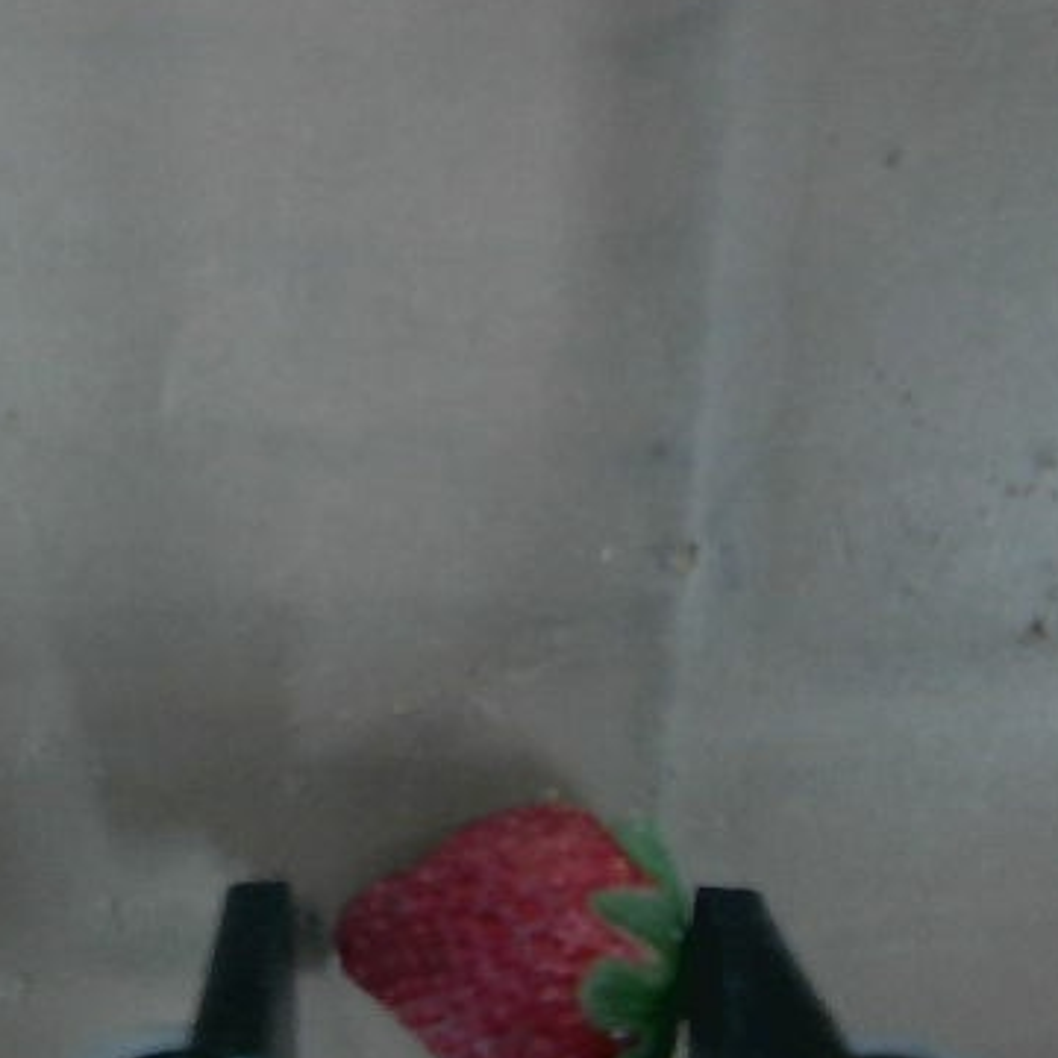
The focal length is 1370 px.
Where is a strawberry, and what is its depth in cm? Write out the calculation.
Pixel: (518, 950)
Edge pixels: (335, 940), (677, 969)
Size in the image = √((677 - 335)² + (969 - 940)²) = 343 px
Physical size ≈ 3.8 cm
Depth = focal length × physical size / size in the image = 1370 × 3.8 / 343 = 15.2 cm
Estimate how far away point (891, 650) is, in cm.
16.1
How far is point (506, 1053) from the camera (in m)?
0.146
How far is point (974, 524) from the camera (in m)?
0.158
